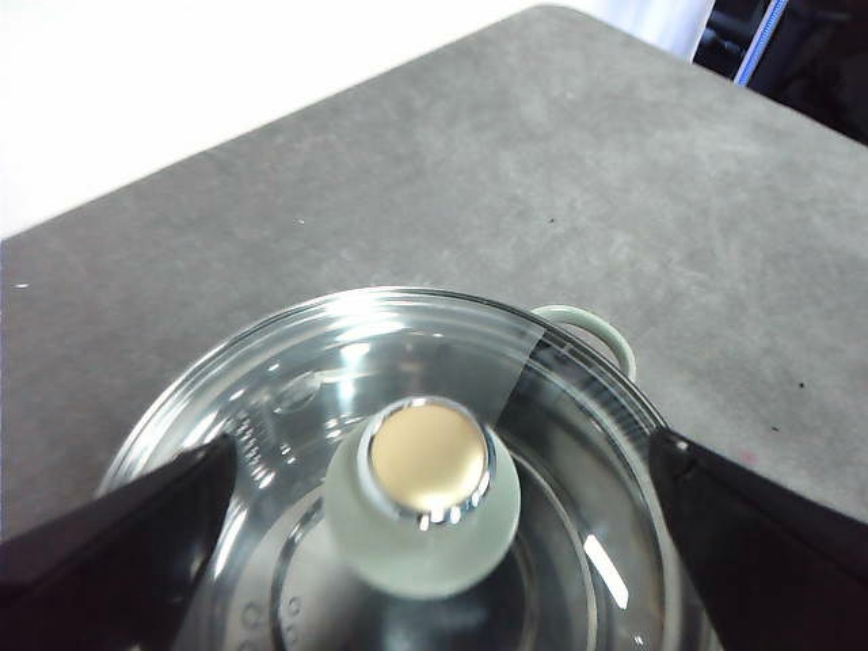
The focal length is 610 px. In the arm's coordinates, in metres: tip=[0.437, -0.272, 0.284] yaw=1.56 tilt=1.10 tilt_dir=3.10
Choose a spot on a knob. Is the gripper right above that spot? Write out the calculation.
Knob: at (425, 491)
Going straight down, the gripper lands at: (429, 599)
Gap right in the image ≈ -0.002 m
Gap up in the image ≈ 0.024 m
Image right, in the arm's axes = (cos(yaw), sin(yaw)) = (cos(1.56), sin(1.56)) = (0.011, 1.000)
Image up, in the arm's axes = (-sin(yaw), cos(yaw)) = (-1.000, 0.011)
Move = gap right · image right + gap up · image up = -0.002 · (0.011, 1.000) + 0.024 · (-1.000, 0.011) = (-0.024, -0.002) m
New position = tip + move = (0.437, -0.272) + (-0.024, -0.002) = (0.413, -0.274) m
Length of the move = √((-0.024)² + (-0.002)²) = 0.024 m
Lined up (within 0.02 m)? 0.024 ≥ 0.02, so no
